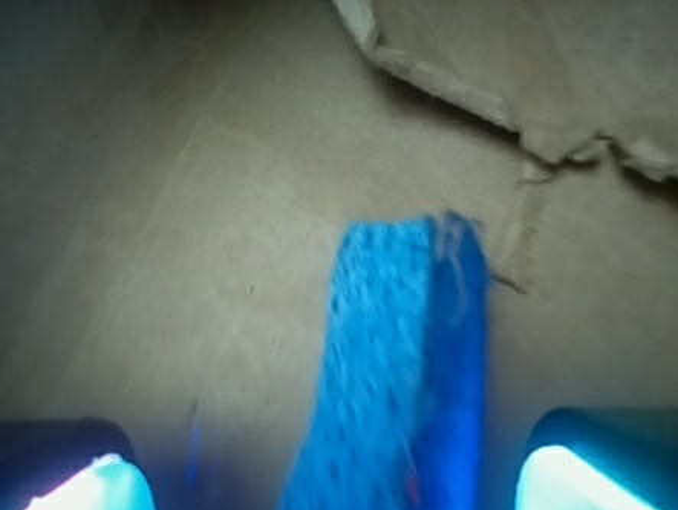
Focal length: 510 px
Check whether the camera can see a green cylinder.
No.
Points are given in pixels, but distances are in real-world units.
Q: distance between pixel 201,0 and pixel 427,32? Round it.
2 in.
